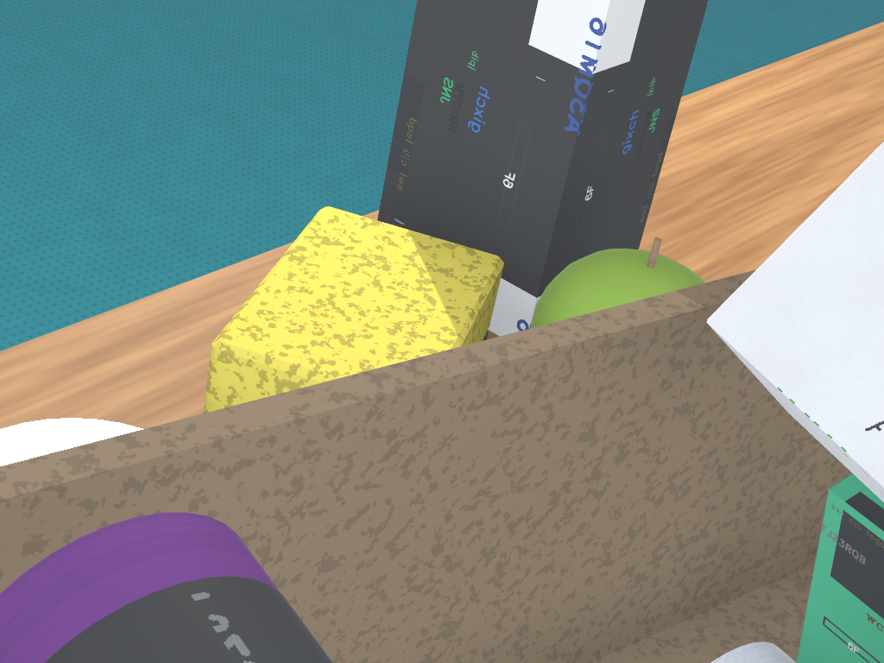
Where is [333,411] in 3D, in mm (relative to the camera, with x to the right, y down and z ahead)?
(-22, 16, 323)

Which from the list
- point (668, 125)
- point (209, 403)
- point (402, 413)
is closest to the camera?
point (402, 413)

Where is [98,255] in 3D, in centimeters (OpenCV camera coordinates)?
(-46.0, -10.1, 214.1)

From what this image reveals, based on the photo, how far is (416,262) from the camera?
55.4cm

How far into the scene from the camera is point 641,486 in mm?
414

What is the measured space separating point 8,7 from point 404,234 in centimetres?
240.3

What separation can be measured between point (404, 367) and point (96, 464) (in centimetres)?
7.4

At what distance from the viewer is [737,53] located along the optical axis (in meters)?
3.265

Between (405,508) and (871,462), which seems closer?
(871,462)

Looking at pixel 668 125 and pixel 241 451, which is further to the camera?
pixel 668 125

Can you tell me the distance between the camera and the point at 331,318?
512mm

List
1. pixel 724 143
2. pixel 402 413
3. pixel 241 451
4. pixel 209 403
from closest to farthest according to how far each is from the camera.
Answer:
1. pixel 241 451
2. pixel 402 413
3. pixel 209 403
4. pixel 724 143

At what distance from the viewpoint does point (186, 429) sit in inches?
12.13

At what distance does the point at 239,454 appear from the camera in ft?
1.026

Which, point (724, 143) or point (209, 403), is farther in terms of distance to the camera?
point (724, 143)

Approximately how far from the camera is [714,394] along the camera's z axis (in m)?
0.412

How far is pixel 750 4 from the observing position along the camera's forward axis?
3.551 metres

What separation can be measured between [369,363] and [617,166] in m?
0.137

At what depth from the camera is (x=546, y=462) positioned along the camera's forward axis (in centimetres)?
38.1

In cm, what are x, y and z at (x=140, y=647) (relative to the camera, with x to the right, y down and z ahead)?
(-4.3, 4.5, 22.9)

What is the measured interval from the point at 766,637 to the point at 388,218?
224 millimetres

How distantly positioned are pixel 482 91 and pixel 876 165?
243 mm

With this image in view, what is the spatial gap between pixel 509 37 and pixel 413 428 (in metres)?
0.239
